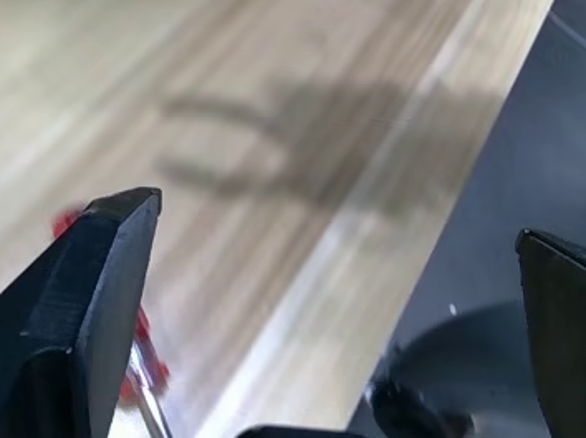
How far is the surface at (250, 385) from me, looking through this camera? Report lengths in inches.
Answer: 11.4 inches.
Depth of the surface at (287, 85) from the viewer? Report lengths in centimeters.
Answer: 38.7 centimeters.
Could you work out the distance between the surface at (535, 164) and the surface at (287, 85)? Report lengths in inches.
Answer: 39.6 inches.
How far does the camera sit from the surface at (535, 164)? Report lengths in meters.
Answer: 1.273 meters.
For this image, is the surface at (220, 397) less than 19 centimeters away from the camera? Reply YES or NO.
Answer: NO.
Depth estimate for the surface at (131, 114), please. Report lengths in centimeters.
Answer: 35.0 centimeters.
